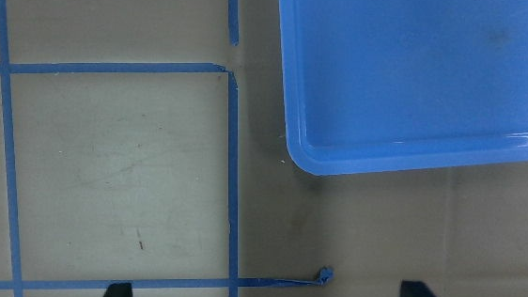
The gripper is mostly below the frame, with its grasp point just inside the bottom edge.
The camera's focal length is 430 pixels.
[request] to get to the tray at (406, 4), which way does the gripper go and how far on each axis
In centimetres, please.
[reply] I'd say 16.7 cm right, 15.7 cm up and 31.0 cm forward.
